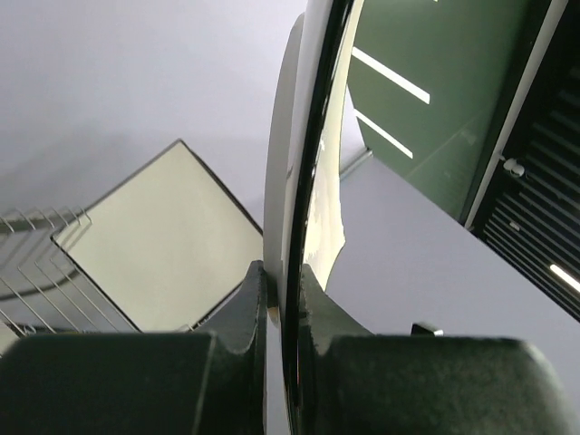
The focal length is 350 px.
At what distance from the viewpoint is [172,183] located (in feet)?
1.656

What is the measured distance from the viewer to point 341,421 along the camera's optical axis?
0.031 m

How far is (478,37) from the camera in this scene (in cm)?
155.7

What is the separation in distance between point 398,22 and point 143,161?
1119 mm

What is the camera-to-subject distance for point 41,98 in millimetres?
497

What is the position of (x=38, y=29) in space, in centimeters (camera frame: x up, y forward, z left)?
(24.3, 44.4, 32.1)

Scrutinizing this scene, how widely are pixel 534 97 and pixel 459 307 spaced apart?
65.95 inches

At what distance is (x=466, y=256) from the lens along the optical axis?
0.925 m

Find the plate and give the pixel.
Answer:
[304, 136]

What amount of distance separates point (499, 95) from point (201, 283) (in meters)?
2.159

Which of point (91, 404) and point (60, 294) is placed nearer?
point (91, 404)

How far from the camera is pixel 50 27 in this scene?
1.476 feet

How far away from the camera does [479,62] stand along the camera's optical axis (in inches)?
67.99

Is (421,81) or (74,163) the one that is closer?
(74,163)

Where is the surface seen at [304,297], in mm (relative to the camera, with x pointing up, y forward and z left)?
(-21, 97, -3)

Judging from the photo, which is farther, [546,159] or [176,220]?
[546,159]

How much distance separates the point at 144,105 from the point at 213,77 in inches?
5.27

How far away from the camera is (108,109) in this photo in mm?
565
